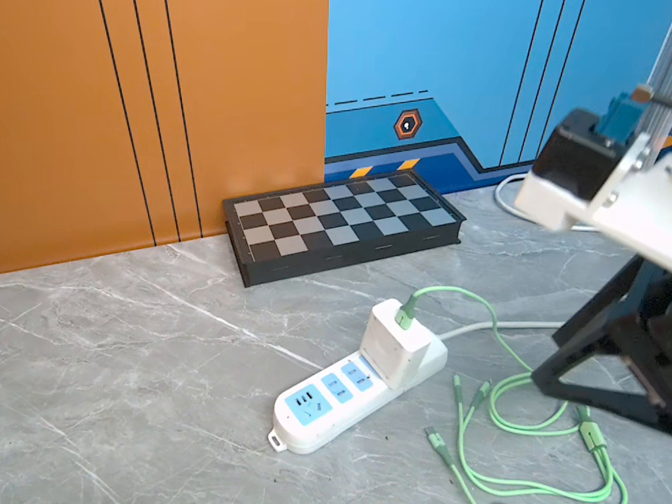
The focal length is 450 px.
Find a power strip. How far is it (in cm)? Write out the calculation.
Location: (345, 392)
Edges: (337, 362), (369, 414)
Span in the image = √((369 - 337)² + (414 - 362)²) = 61 px
Physical span ≈ 5.5 cm
Distance from the camera = focal length × physical span / span in the image = 450 × 5.5 / 61 = 40.6 cm
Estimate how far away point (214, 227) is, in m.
0.71
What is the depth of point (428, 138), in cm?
72.0
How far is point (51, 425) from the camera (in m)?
0.44
